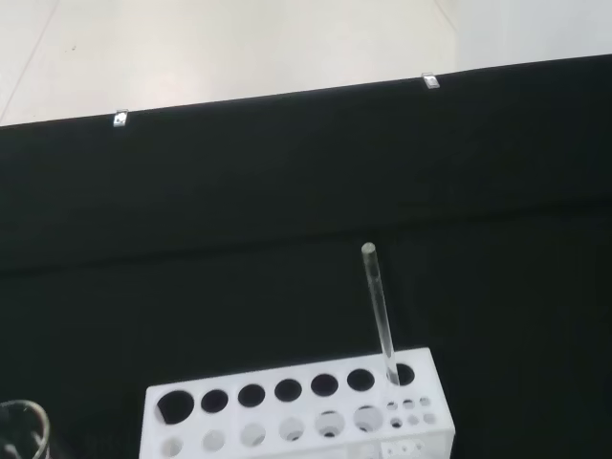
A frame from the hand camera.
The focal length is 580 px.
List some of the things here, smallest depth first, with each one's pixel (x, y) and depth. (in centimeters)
1. glass stirring rod: [368, 251]; 33.0 cm
2. white test tube rack: [345, 408]; 43.7 cm
3. metal clip: [120, 118]; 93.6 cm
4. metal clip: [429, 78]; 96.2 cm

